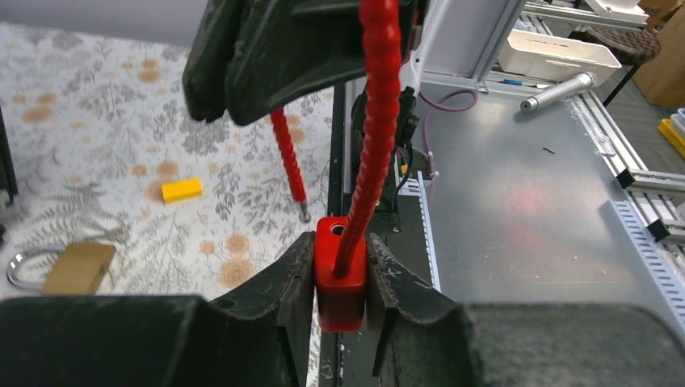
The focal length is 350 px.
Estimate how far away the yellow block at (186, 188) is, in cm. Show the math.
True size ≈ 5.4 cm
Endpoints: (161, 195), (201, 185)
Size in the image = √((201 − 161)² + (195 − 185)²) = 41 px
Depth = focal length × true size / size in the image = 350 × 5.4 / 41 = 46.1 cm
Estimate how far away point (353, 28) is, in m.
0.126
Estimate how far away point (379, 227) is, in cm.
49.4
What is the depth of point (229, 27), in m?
0.088
